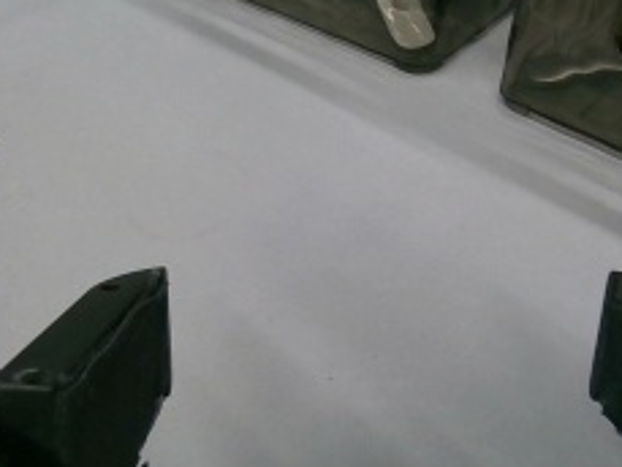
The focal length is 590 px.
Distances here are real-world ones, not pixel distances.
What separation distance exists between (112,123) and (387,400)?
14.5cm

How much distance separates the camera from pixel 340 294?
6.12 inches

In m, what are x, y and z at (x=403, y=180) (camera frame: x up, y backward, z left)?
(0.016, -0.181, -0.028)

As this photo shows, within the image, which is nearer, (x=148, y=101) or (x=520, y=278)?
(x=520, y=278)

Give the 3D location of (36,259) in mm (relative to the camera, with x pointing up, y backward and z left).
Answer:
(-8, -176, 81)

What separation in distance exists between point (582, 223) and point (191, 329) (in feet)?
0.363

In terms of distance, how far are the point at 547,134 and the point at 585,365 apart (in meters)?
0.084

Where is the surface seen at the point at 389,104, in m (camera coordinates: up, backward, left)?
(0.045, -0.207, -0.028)

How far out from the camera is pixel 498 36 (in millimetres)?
230

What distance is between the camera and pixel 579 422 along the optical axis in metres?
0.126

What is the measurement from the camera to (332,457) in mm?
126

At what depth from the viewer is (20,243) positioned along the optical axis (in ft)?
0.593

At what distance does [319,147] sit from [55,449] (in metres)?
0.146

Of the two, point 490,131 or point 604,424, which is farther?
point 490,131

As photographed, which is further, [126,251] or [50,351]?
[126,251]

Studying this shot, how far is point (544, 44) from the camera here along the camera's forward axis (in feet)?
0.591

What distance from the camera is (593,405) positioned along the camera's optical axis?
12.8 centimetres

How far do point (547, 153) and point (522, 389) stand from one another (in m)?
0.083

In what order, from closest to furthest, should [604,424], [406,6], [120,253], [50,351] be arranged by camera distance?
[50,351] → [604,424] → [120,253] → [406,6]

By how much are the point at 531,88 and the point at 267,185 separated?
0.091 meters

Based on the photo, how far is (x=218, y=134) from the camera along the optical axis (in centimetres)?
20.6

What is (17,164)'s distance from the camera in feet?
0.678

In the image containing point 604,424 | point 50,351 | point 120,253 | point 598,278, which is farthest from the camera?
point 120,253
